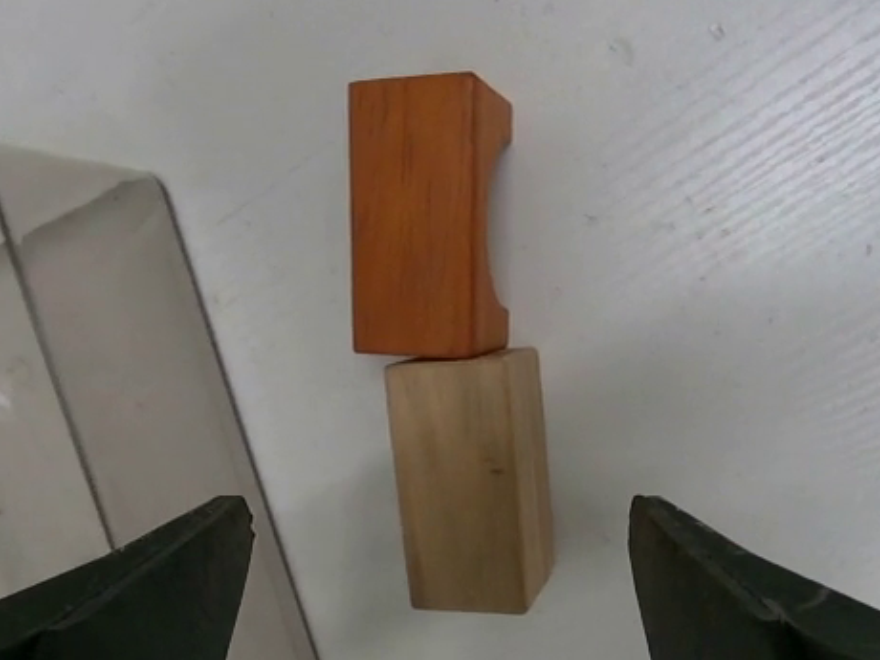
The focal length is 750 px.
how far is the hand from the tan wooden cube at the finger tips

25 millimeters

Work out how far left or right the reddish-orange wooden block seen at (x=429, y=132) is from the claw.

Left 1 millimeter

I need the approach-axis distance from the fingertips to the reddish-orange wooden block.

66 millimeters

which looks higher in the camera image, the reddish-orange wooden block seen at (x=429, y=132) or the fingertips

The reddish-orange wooden block seen at (x=429, y=132)

